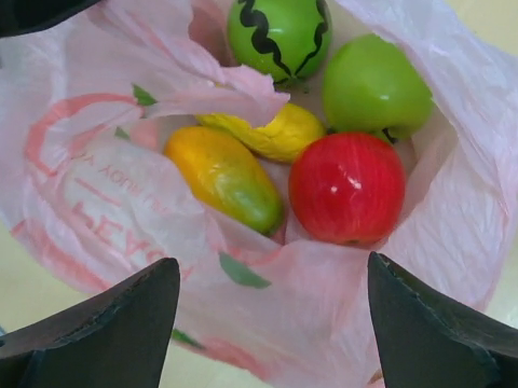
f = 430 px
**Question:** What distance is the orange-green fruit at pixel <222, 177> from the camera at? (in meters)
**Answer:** 0.289 meters

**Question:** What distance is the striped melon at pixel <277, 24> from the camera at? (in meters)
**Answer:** 0.294 meters

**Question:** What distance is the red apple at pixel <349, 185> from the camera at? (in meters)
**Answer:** 0.267 meters

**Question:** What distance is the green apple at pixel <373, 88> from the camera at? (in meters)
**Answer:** 0.288 meters

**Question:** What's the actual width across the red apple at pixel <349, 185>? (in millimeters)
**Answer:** 77 millimeters

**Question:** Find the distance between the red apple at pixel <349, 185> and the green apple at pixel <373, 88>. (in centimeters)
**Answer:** 7.3 centimeters

